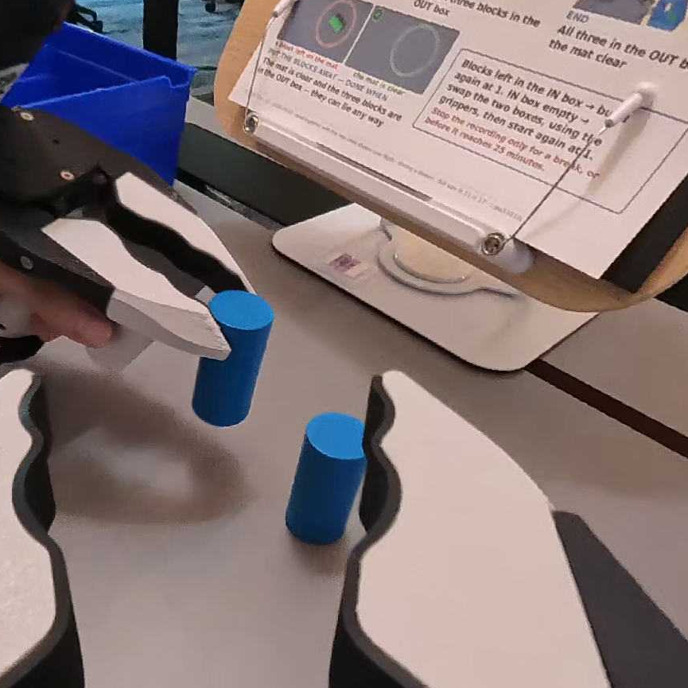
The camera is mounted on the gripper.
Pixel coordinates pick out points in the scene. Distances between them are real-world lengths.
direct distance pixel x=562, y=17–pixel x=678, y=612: 29.6 centimetres
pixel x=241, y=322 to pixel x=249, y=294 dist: 2.0 centimetres
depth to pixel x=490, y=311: 51.0 centimetres
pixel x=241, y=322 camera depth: 27.7 centimetres
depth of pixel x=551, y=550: 8.9 centimetres
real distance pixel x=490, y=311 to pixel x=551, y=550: 43.0 centimetres
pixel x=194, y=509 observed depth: 30.3 centimetres
